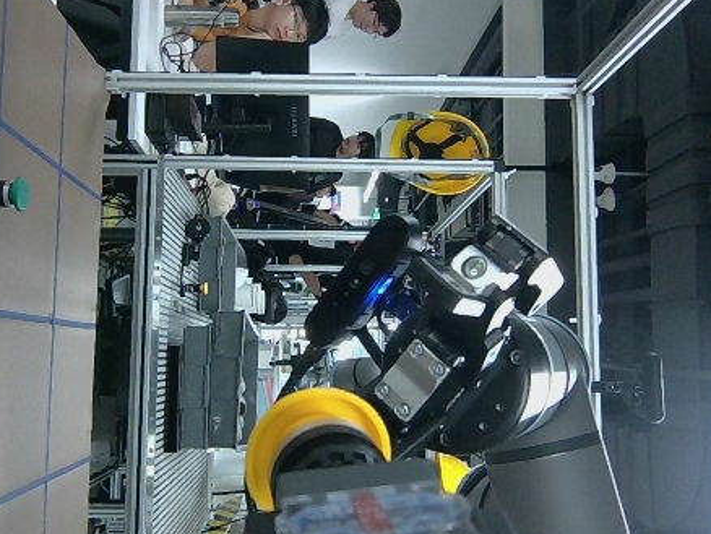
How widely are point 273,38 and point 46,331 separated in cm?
189.4

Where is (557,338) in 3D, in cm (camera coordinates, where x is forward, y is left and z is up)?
(45.2, -11.9, -4.2)

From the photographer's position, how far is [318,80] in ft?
4.753

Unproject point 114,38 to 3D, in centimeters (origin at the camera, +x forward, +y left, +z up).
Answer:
(216.8, 70.0, 66.5)

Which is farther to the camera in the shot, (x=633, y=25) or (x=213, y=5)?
(x=213, y=5)

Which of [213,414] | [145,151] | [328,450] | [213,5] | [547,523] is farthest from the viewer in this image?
[213,5]

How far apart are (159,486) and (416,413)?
1.968 meters

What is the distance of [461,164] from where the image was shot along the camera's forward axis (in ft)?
6.874

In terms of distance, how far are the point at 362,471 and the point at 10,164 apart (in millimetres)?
954

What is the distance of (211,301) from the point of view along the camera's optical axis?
8.643 feet

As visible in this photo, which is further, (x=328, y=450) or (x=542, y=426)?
(x=542, y=426)

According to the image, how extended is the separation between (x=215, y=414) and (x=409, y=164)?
3.026ft

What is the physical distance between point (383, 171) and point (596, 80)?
74.9 centimetres

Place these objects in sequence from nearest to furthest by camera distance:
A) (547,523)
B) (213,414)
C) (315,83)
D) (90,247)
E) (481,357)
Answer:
1. (481,357)
2. (547,523)
3. (90,247)
4. (315,83)
5. (213,414)

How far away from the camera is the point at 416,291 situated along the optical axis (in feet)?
1.168

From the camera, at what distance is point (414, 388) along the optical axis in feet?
1.010

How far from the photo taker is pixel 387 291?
15.11 inches

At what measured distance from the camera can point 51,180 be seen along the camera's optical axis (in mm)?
1133

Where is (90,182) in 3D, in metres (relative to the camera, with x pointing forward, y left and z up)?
(1.341, 0.479, 0.153)

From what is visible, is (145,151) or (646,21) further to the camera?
(145,151)

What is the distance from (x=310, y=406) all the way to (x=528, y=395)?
0.583 feet

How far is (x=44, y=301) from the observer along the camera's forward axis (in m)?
1.112

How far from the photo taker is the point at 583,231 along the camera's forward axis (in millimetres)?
1464
